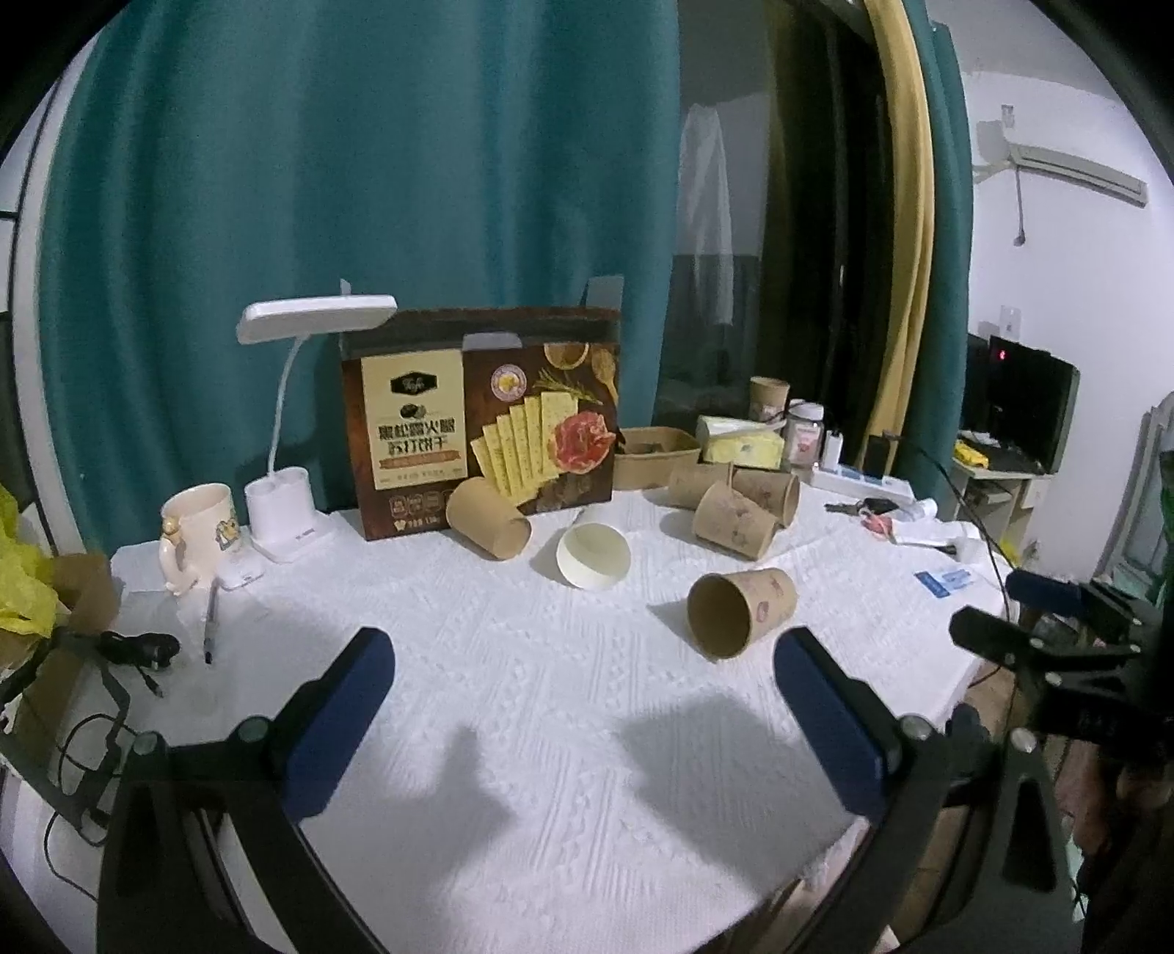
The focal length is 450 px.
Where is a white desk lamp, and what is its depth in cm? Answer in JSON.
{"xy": [287, 525], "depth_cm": 45.2}
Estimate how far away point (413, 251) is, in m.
0.472
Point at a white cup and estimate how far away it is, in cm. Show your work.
Location: (593, 555)
Edge pixels: (574, 521), (611, 586)
Apparent span = sqrt((611 - 574)**2 + (586 - 521)**2) = 75 px
Actual span ~ 7.5 cm
Distance from the camera = focal length * actual span / apparent span = 450 * 7.5 / 75 = 45.0 cm
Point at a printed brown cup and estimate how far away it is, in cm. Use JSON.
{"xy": [719, 621], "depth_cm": 36.9}
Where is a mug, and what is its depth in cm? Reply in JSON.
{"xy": [202, 528], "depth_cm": 35.7}
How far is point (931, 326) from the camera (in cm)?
83.9
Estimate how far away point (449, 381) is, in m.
0.458
